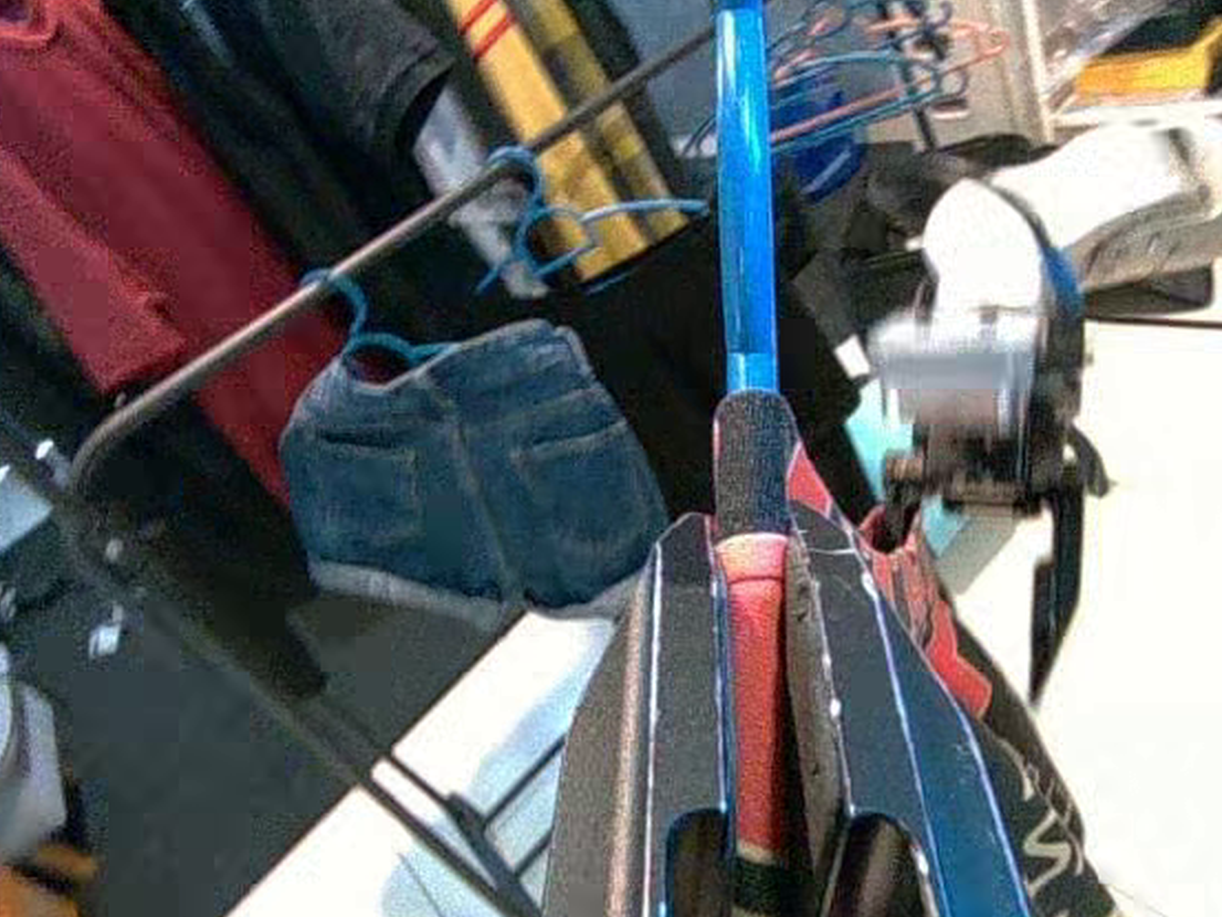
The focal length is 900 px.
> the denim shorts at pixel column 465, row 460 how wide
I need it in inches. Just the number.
13.6
